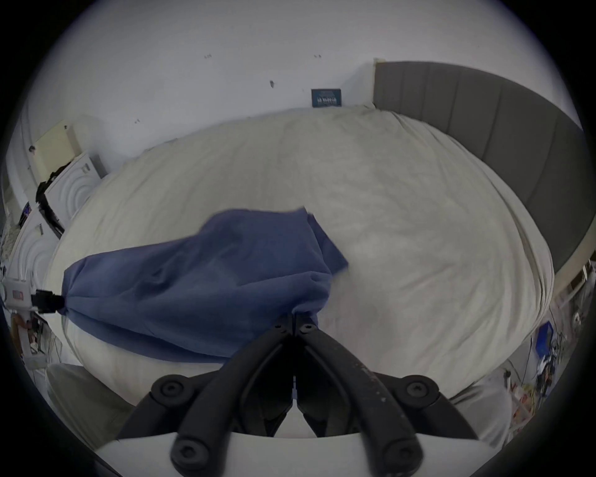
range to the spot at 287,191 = 27.0 cm
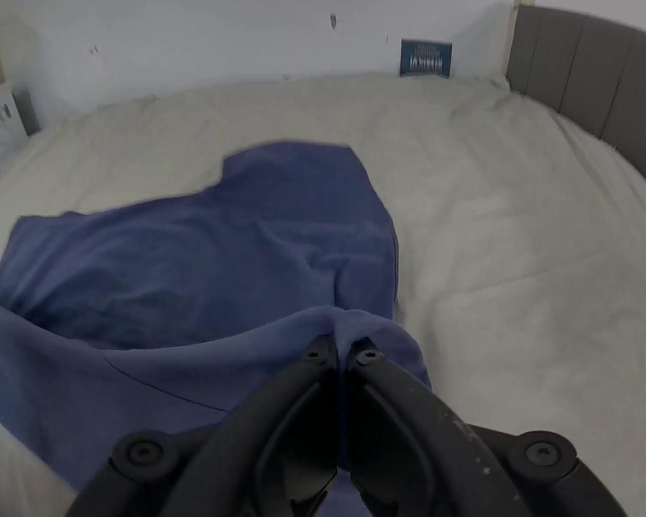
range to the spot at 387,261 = 24.1 cm
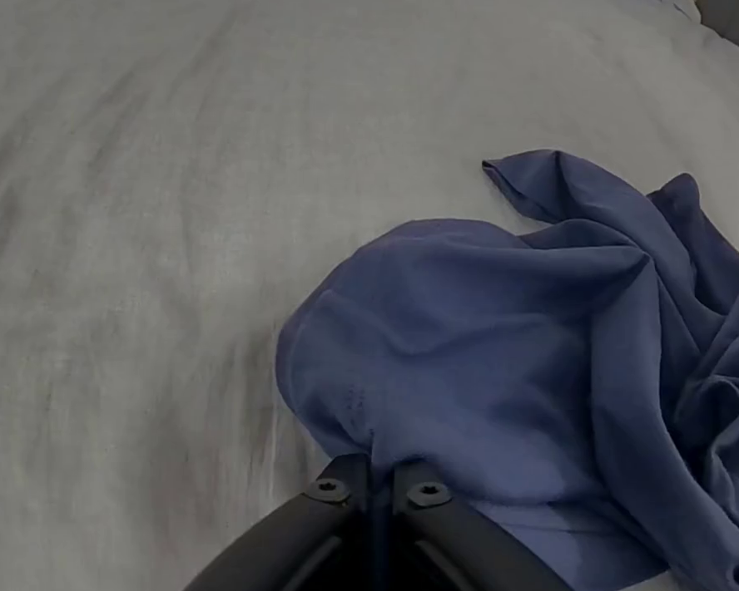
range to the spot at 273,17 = 38.4 cm
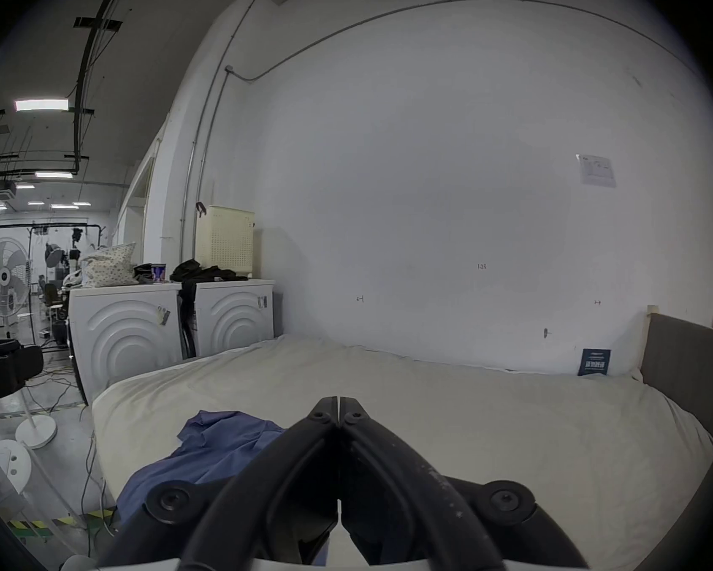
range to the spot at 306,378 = 82.3 cm
